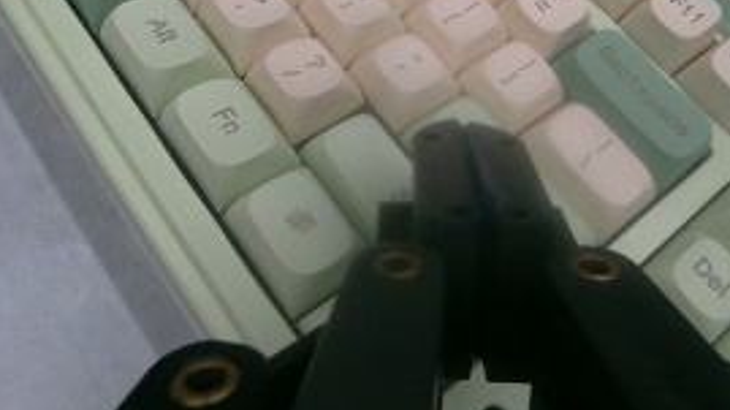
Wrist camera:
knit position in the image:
Can't see any knit
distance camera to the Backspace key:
4.9in
